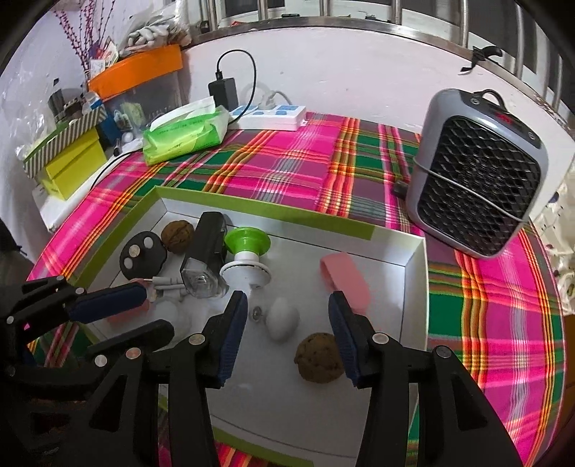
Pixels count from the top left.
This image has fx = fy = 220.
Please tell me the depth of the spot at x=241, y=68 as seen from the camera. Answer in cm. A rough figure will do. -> 39 cm
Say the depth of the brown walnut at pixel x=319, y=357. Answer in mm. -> 99 mm
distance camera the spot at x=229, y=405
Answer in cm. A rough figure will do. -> 10 cm
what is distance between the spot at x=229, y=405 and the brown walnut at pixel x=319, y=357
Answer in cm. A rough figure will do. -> 6 cm
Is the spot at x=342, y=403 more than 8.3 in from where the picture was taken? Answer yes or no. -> no
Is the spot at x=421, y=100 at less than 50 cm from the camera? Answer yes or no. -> yes
